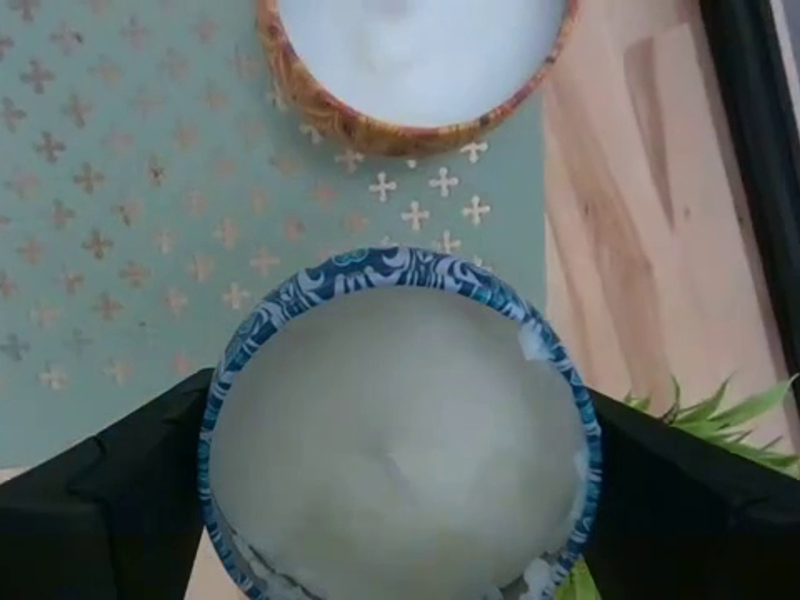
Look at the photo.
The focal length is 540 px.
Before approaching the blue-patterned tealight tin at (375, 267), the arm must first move 0 centimetres left and 3 centimetres up.
